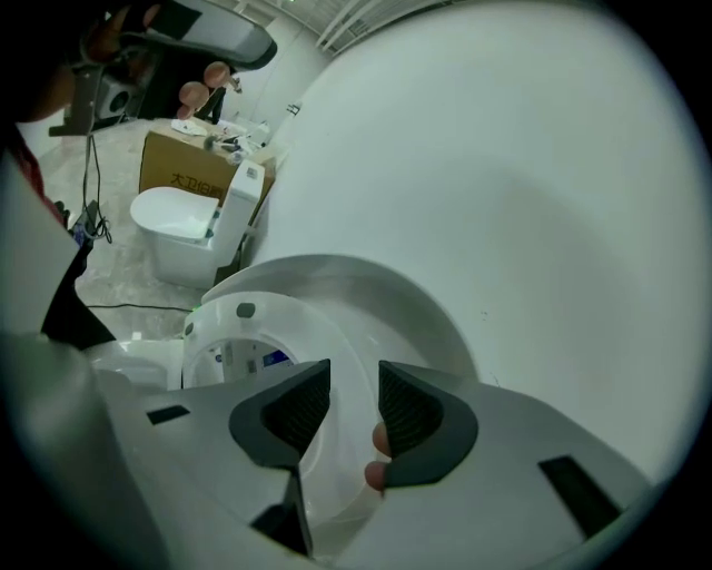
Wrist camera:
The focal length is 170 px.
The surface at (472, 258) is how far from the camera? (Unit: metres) About 0.142 metres
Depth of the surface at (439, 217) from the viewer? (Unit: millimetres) About 173 millimetres
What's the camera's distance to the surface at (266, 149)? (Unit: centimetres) About 76.8 centimetres
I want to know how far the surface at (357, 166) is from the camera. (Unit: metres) About 0.310 metres
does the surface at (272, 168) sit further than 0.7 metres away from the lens Yes
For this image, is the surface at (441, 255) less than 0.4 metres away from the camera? Yes
